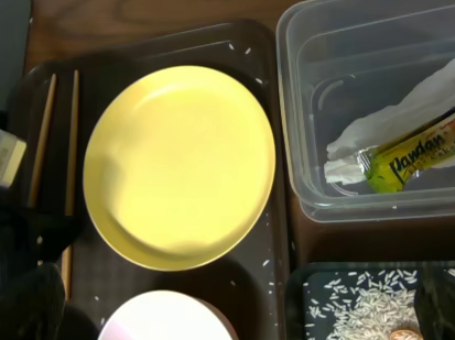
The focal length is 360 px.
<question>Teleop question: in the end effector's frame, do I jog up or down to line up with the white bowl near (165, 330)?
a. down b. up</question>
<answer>a</answer>
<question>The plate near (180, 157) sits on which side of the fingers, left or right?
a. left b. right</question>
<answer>a</answer>
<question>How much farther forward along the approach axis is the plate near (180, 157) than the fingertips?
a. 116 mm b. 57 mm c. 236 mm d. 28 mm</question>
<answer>c</answer>
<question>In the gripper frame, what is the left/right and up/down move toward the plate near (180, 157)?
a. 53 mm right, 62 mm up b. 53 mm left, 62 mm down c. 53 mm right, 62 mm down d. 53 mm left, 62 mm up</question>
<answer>b</answer>
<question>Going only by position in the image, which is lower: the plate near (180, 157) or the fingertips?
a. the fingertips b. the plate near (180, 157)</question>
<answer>a</answer>
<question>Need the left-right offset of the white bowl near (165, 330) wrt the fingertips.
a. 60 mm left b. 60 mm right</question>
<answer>a</answer>
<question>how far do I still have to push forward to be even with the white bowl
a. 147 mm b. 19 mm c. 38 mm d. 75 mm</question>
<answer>a</answer>
